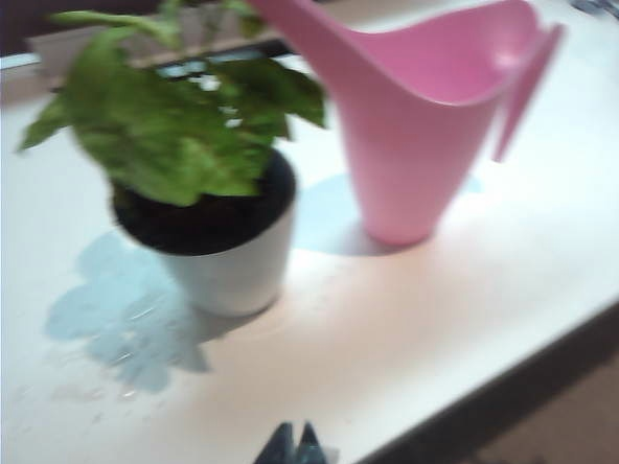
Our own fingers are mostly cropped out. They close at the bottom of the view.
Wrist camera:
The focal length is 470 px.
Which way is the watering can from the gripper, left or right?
Right.
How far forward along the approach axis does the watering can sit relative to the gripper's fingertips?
29.0 cm.
